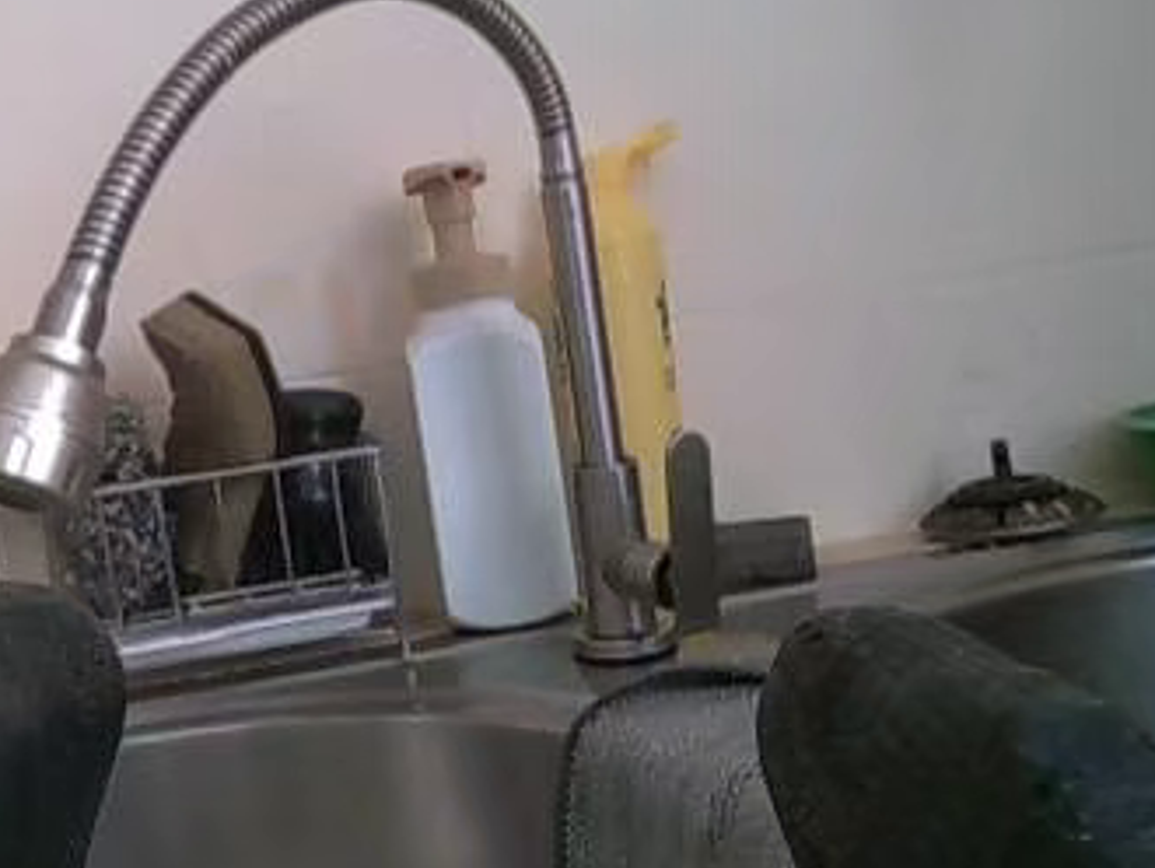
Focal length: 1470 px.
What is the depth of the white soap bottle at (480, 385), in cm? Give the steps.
Physical size ≈ 18.5 cm
Edge pixels: (447, 162), (516, 626)
Size in the image = sqrt((516 - 447)^2 + (626 - 162)^2) = 469 px
Distance = focal length * physical size / size in the image = 1470 * 18.5 / 469 = 58.0 cm
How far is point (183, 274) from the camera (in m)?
0.607
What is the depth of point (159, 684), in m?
0.556
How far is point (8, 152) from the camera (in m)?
0.593
